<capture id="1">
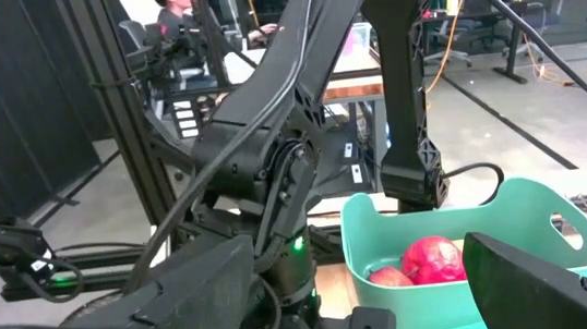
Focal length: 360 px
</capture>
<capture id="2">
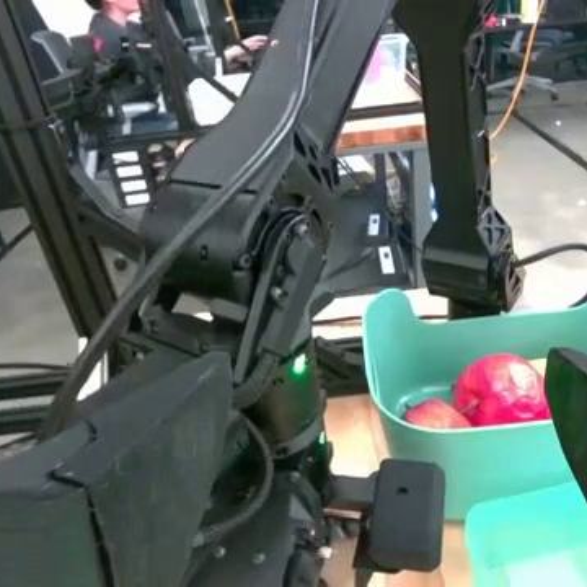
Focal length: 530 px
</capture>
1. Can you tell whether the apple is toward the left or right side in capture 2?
Right
